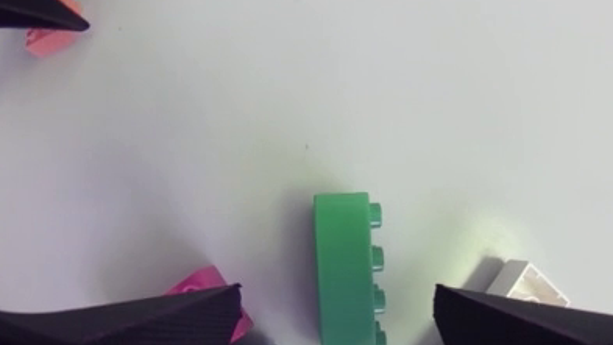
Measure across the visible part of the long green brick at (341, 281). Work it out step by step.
Real size ≈ 1.9 cm
Endpoints: (317, 283), (375, 280)
Apparent size = √((375 - 317)² + (283 - 280)²) = 58 px
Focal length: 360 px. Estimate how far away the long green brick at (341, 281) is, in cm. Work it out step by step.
Depth = focal length · real size / apparent size = 360 · 1.9 / 58 = 11.8 cm
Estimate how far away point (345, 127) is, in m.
0.155
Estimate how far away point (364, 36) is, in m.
0.160
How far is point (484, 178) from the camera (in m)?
0.155
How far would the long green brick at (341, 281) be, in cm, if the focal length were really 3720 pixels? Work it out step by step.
Depth = focal length · real size / apparent size = 3720 · 1.9 / 58 = 121.9 cm
